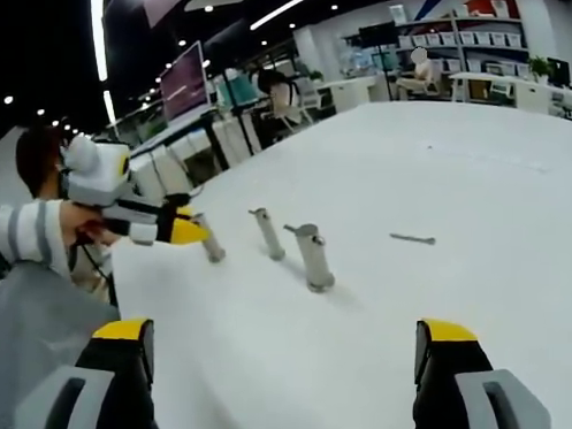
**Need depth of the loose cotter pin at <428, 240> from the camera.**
About 22.8 centimeters.

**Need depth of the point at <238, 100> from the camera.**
About 183.3 centimeters.

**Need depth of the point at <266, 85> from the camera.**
About 215.4 centimeters.

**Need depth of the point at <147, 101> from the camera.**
About 419.5 centimeters.

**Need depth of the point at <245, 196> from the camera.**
About 47.2 centimeters.

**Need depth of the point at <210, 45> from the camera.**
About 163.4 centimeters.

